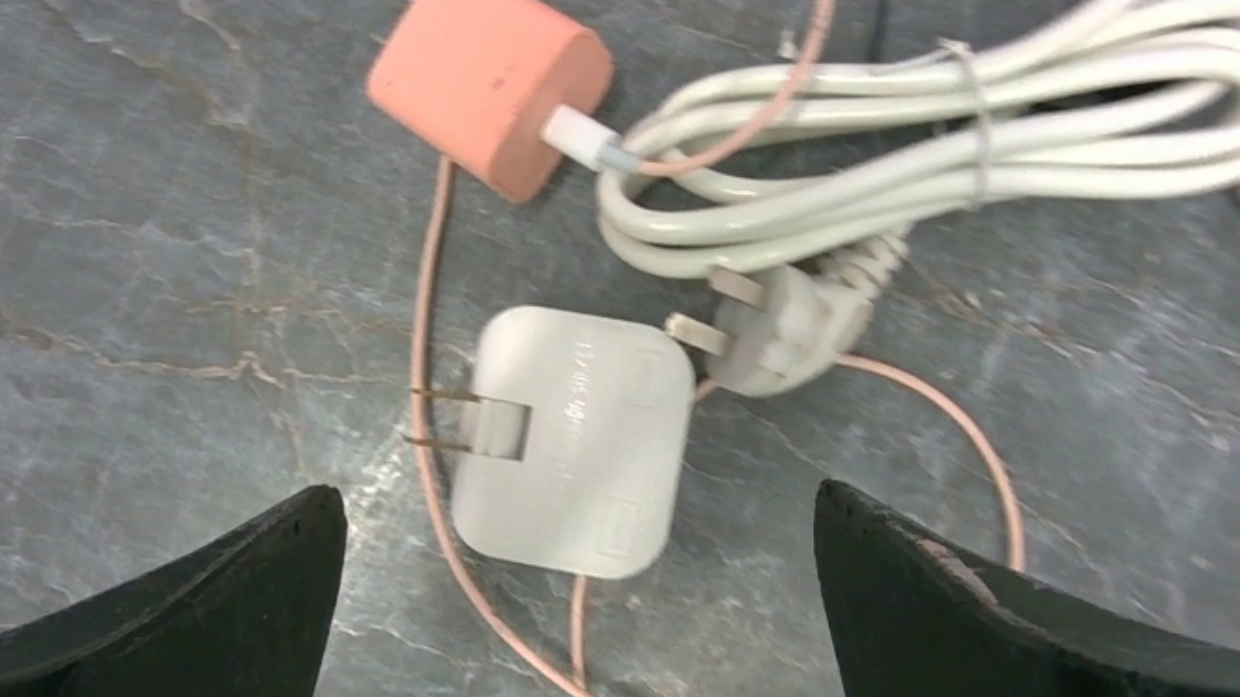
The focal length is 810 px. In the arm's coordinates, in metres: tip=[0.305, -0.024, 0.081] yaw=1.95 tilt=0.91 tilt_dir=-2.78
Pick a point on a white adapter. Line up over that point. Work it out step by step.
White adapter: pixel (582, 387)
Going straight down, the gripper lands at: (574, 484)
Error right in the image ≈ 0.002 m
Error up in the image ≈ 0.024 m
Image right, in the arm's axes = (cos(yaw), sin(yaw)) = (cos(1.95), sin(1.95)) = (-0.370, 0.929)
Image up, in the arm's axes = (-sin(yaw), cos(yaw)) = (-0.929, -0.370)
Move = error right × image right + error up × image up = 0.002 × (-0.370, 0.929) + 0.024 × (-0.929, -0.370) = (-0.023, -0.007) m
Goal = tip + move = (0.305, -0.024) + (-0.023, -0.007) = (0.282, -0.031) m
Distance to move = √((-0.023)² + (-0.007)²) = 0.024 m
Lined up to begin with (within 0.02 m)? 0.024 ≥ 0.02, so no
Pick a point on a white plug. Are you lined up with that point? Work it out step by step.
White plug: pixel (792, 318)
Going straight down, the gripper lands at: (574, 484)
Error right in the image ≈ 0.050 m
Error up in the image ≈ 0.039 m
Image right, in the arm's axes = (cos(yaw), sin(yaw)) = (cos(1.95), sin(1.95)) = (-0.370, 0.929)
Image up, in the arm's axes = (-sin(yaw), cos(yaw)) = (-0.929, -0.370)
Move = error right × image right + error up × image up = 0.050 × (-0.370, 0.929) + 0.039 × (-0.929, -0.370) = (-0.055, 0.032) m
Goal = tip + move = (0.305, -0.024) + (-0.055, 0.032) = (0.250, 0.008) m
Distance to move = √((-0.055)² + 0.032²) = 0.064 m
Lined up (within 0.02 m)? 0.064 ≥ 0.02, so no
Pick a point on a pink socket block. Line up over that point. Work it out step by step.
Pink socket block: pixel (489, 60)
Going straight down, the gripper lands at: (574, 484)
Error right in the image ≈ -0.019 m
Error up in the image ≈ 0.098 m
Image right, in the arm's axes = (cos(yaw), sin(yaw)) = (cos(1.95), sin(1.95)) = (-0.370, 0.929)
Image up, in the arm's axes = (-sin(yaw), cos(yaw)) = (-0.929, -0.370)
Move = error right × image right + error up × image up = -0.019 × (-0.370, 0.929) + 0.098 × (-0.929, -0.370) = (-0.084, -0.054) m
Goal = tip + move = (0.305, -0.024) + (-0.084, -0.054) = (0.221, -0.078) m
Distance to move = √((-0.084)² + (-0.054)²) = 0.100 m
Lined up to begin with (within 0.02 m)? 0.100 ≥ 0.02, so no
